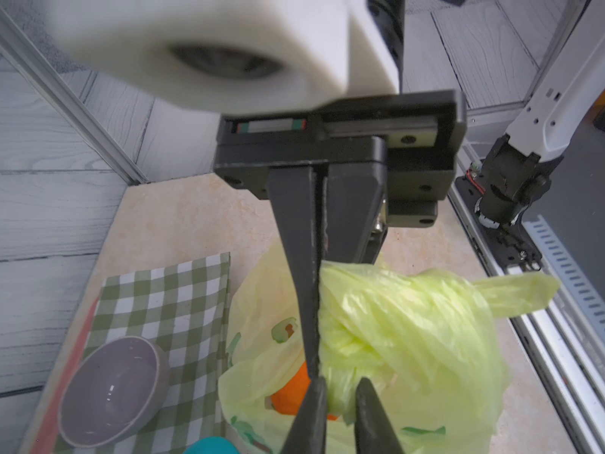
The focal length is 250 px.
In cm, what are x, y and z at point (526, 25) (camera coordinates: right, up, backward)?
(46.8, 39.4, -49.6)

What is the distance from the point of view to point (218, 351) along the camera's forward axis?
1.192 feet

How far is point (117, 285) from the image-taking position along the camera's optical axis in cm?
46.2

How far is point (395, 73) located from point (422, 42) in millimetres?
574

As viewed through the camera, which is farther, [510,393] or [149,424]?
[149,424]

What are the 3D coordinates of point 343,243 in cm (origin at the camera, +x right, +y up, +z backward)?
(1.6, -0.6, -9.0)

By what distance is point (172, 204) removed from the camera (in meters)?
0.587

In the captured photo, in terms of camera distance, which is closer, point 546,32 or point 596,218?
point 596,218

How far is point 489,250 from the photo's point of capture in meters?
0.393

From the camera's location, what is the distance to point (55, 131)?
54.1cm

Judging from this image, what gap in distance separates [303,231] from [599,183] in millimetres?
671

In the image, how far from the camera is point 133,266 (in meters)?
0.506

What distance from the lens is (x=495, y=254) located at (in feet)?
1.256

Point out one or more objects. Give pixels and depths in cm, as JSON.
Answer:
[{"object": "twist", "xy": [349, 346], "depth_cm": 8.4}]

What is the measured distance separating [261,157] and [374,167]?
4.4 cm

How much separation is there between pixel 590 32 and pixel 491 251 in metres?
0.275

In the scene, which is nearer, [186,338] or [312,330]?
[312,330]

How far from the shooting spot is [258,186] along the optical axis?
12.0 cm
